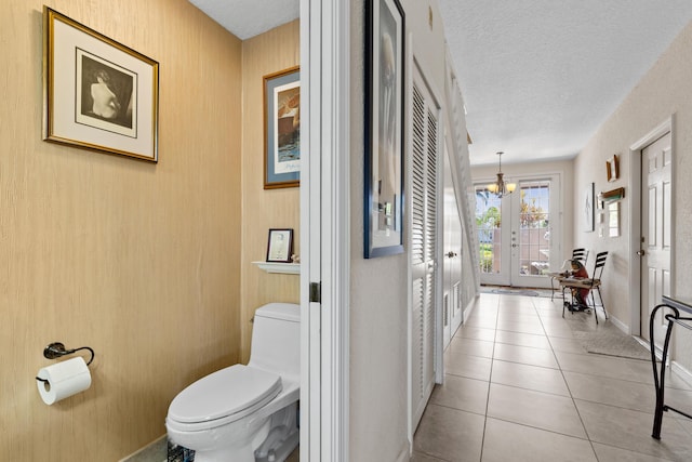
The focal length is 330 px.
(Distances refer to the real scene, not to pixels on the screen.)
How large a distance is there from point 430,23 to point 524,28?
985 mm

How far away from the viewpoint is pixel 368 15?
110 cm

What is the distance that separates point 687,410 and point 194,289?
3.13 metres

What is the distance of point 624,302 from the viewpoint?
12.2 ft

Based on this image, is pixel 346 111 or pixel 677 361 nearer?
pixel 346 111

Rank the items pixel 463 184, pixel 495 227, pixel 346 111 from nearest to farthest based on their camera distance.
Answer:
pixel 346 111 < pixel 463 184 < pixel 495 227

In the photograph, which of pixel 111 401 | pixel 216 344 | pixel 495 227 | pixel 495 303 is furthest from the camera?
pixel 495 227

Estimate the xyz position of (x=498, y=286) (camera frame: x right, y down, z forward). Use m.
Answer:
(3.16, 1.14, 6.79)

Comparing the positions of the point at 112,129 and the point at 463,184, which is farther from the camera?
the point at 463,184

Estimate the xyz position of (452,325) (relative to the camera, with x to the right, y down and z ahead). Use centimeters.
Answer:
(111, 98, 340)

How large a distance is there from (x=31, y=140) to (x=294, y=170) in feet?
4.09

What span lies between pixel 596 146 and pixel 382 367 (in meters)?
5.32

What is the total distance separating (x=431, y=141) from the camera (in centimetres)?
224

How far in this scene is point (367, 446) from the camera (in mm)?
1166

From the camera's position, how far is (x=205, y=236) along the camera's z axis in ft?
6.97

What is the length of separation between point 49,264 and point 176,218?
64cm

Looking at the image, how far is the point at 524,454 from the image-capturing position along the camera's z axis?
1.64 metres

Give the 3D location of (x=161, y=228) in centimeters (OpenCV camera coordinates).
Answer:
(-105, -1, 188)

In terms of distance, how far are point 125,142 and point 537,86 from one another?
3705 mm

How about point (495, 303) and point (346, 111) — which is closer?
point (346, 111)

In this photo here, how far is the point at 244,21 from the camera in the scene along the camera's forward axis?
217 cm

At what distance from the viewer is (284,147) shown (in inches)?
85.7

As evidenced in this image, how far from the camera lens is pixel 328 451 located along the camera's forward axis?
96cm
